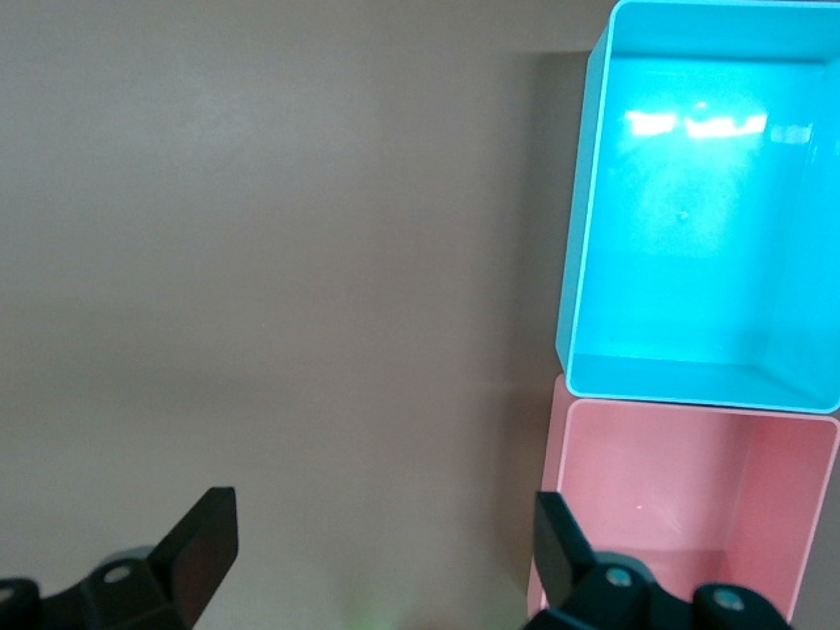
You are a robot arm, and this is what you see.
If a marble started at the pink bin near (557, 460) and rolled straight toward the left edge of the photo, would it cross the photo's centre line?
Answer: yes
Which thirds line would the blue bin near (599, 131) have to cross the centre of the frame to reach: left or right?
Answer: left
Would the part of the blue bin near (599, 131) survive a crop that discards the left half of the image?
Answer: yes
